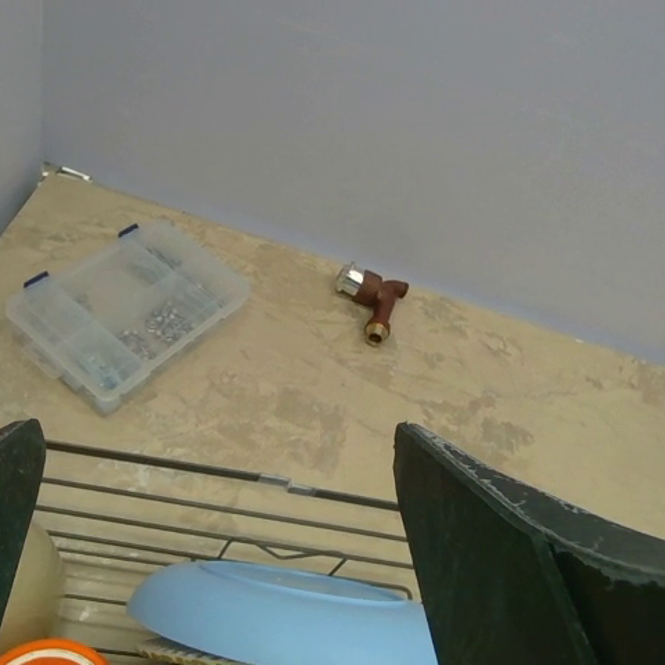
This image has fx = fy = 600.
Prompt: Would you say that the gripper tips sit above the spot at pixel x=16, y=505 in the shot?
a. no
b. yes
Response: b

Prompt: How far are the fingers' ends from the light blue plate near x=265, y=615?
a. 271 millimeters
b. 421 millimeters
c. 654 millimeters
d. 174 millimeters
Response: d

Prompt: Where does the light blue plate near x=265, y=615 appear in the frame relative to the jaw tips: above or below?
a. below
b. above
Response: a

